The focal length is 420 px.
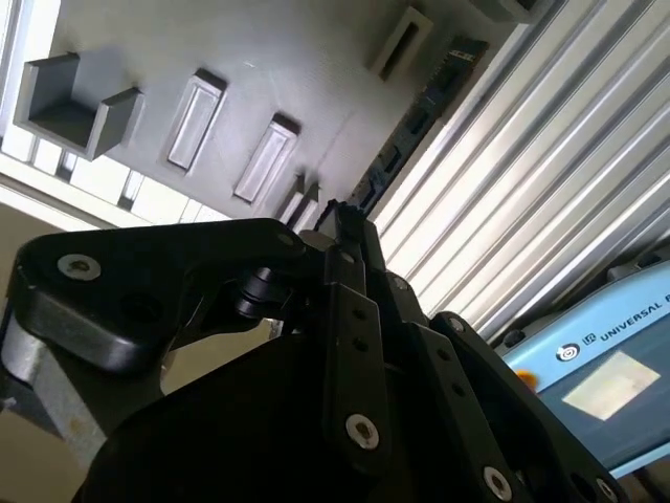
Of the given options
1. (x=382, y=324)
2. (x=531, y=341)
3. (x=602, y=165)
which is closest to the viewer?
(x=382, y=324)

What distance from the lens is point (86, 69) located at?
224mm

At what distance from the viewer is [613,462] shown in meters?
0.388

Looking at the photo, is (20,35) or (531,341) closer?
(20,35)

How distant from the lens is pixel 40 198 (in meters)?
0.271

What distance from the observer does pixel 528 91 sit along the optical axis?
9.61 inches

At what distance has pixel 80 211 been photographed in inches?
10.91

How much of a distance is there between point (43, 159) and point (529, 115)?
302 mm

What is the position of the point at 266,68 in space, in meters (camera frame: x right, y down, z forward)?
(-0.037, -0.100, 0.227)

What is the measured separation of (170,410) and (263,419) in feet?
0.048

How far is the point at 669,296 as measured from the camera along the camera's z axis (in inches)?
11.10

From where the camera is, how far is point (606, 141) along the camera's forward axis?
261 millimetres

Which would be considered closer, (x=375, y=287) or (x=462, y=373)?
(x=462, y=373)

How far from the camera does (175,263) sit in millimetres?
83

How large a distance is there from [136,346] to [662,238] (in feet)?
1.180

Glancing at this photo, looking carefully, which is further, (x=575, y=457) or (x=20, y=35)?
(x=20, y=35)

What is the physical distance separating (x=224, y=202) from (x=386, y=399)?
21.6 centimetres

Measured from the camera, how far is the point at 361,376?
0.243 feet

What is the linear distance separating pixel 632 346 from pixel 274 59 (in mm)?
325

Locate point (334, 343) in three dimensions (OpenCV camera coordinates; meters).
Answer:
(0.000, 0.018, 0.079)

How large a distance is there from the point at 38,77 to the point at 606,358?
1.332ft

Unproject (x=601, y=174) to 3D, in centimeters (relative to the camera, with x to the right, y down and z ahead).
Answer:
(17.8, -5.1, 27.3)

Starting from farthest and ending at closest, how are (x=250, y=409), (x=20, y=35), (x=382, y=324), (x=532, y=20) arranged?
1. (x=20, y=35)
2. (x=532, y=20)
3. (x=382, y=324)
4. (x=250, y=409)
